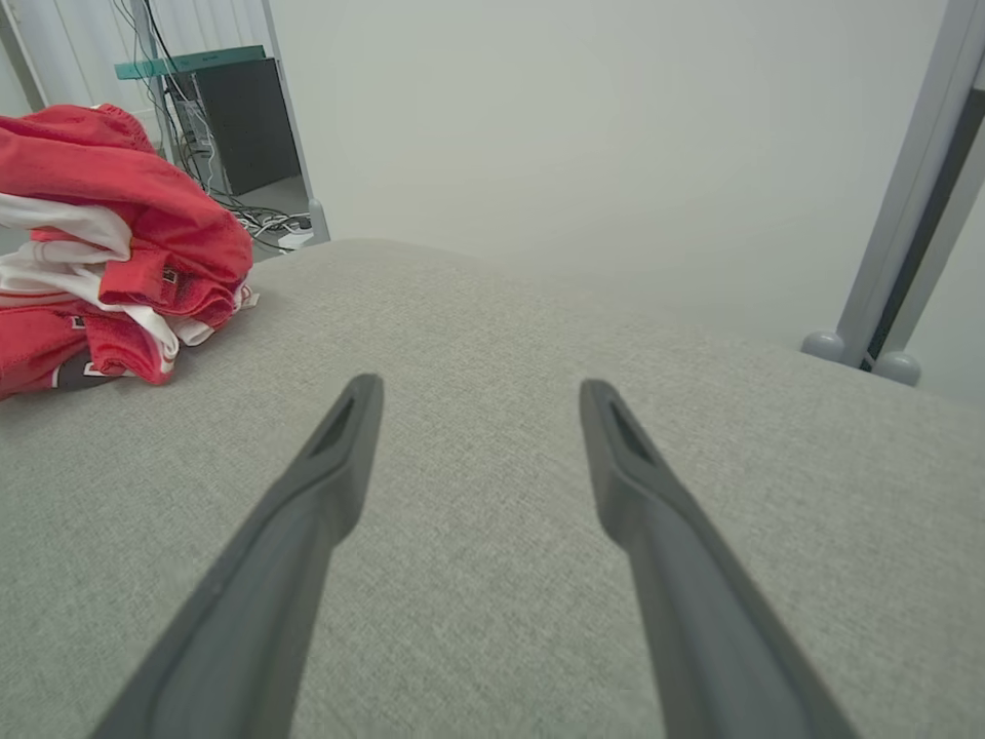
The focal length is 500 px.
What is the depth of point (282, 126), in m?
1.973
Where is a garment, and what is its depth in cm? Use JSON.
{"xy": [134, 249], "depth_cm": 30.7}
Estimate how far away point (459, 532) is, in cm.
20.4
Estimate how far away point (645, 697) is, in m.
0.150
